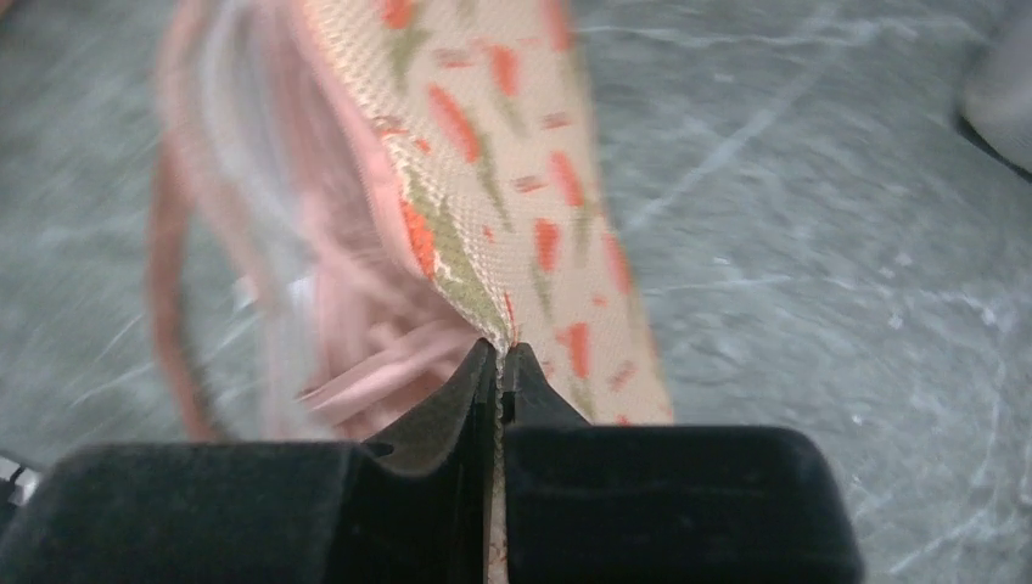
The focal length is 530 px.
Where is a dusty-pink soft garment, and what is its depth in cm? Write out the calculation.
Location: (324, 164)
Edges: (152, 219), (606, 219)
Size in the image = 606 - 152 = 454 px
Real size ~ 22.4 cm
Depth = focal length * real size / size in the image = 530 * 22.4 / 454 = 26.1 cm
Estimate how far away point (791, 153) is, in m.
0.320
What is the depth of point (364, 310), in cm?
24.6
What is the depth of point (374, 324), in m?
0.245
